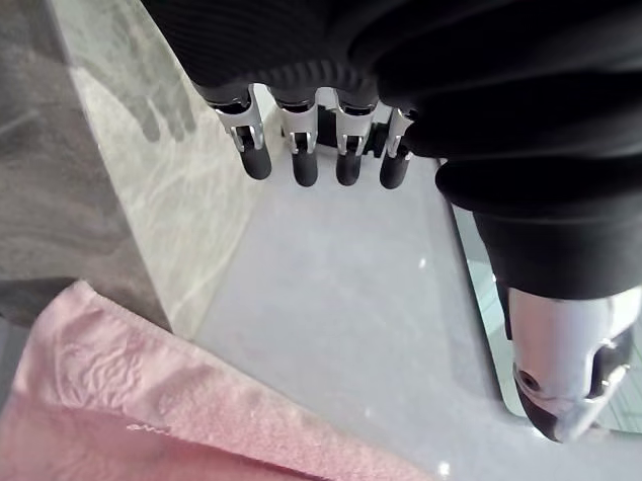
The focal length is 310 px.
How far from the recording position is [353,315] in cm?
50.8

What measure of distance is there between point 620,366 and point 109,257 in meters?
0.312

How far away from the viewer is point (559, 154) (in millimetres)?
52

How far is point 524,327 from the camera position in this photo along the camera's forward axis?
80 mm

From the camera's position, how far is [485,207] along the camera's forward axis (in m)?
0.064

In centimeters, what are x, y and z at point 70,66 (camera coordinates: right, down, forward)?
(-11.9, -8.3, 15.2)

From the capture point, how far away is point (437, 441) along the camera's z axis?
15.43 inches

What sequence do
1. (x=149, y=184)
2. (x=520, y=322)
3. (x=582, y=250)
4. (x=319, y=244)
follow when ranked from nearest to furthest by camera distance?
(x=582, y=250) → (x=520, y=322) → (x=149, y=184) → (x=319, y=244)

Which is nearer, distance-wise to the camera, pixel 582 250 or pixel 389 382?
pixel 582 250

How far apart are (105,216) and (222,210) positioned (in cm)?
20.0

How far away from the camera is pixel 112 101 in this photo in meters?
0.182

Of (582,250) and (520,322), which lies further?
(520,322)

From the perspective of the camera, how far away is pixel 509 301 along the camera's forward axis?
0.080 metres

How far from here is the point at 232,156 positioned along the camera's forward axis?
405 mm

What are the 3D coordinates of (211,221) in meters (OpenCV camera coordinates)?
(-0.138, -0.024, 0.392)

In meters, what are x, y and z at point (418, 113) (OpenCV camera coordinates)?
(0.021, -0.028, 0.067)

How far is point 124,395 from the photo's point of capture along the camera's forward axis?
264 mm

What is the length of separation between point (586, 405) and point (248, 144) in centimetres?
15.6

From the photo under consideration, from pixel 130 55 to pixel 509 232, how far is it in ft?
0.712

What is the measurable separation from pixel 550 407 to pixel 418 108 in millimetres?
97

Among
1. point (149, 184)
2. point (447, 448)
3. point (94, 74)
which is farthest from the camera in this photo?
point (447, 448)

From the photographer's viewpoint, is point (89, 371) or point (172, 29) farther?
point (89, 371)

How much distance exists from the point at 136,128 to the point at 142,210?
62 millimetres
